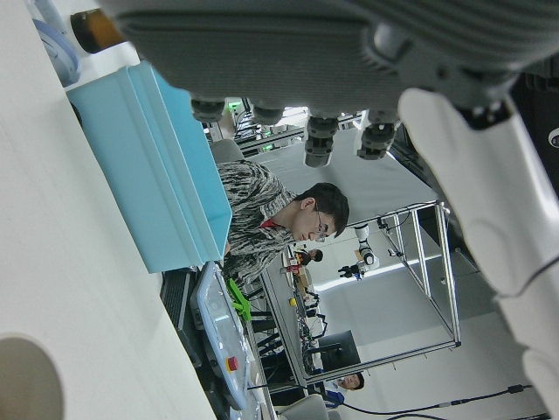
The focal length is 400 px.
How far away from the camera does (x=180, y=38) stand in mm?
83

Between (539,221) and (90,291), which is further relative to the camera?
(90,291)

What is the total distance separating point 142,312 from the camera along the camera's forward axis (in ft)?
1.96

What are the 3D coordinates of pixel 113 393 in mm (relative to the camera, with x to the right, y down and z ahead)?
(-195, 216, 472)

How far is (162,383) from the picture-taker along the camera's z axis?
59.9 cm

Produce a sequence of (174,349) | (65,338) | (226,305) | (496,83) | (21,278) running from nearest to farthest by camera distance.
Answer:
(496,83) → (21,278) → (65,338) → (174,349) → (226,305)

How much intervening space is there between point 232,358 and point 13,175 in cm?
61.8

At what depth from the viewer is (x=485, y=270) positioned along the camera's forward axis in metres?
0.09

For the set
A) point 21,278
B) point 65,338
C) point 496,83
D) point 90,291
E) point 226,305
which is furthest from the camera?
point 226,305

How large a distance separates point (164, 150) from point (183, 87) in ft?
1.71

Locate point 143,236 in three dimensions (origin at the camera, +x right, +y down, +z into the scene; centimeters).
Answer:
(-21.6, 4.5, 63.6)

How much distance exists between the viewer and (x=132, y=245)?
2.040ft

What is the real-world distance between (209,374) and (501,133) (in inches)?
34.92

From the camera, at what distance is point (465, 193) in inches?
3.26

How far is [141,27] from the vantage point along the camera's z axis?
0.08 meters

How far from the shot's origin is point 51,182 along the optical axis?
18.33 inches

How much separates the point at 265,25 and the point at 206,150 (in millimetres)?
776

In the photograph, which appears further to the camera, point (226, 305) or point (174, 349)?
point (226, 305)

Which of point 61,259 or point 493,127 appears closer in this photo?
point 493,127

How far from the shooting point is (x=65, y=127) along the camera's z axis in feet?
1.73

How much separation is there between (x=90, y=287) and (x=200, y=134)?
42.3cm

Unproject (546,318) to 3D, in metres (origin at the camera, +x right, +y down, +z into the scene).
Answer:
(0.054, 0.022, 0.083)
